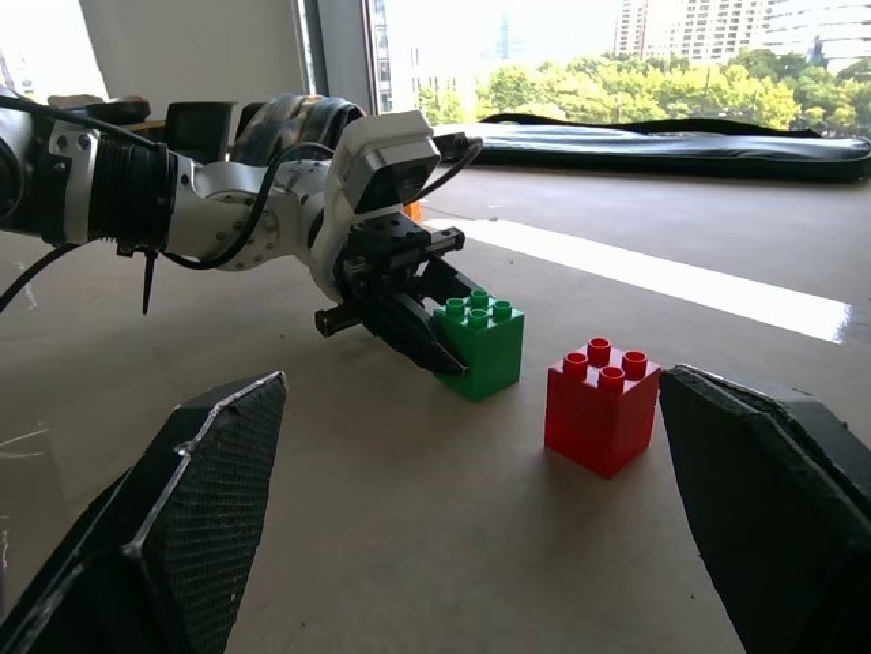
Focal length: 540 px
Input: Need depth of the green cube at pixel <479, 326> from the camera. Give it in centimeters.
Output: 24.2 cm
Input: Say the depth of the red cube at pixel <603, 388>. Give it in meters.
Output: 0.185 m
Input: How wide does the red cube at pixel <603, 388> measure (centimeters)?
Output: 4.1 cm
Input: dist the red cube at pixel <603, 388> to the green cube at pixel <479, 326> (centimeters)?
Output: 7.1 cm
